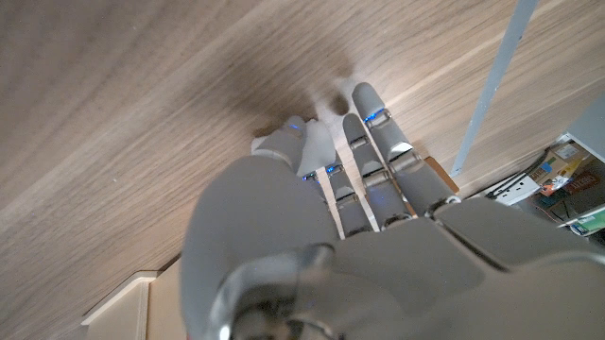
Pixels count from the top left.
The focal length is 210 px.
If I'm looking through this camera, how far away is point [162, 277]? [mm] 255
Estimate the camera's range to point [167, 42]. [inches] 4.1
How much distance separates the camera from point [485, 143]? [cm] 28.9
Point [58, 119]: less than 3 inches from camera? No.
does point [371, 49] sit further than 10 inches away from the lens No.
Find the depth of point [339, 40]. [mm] 128
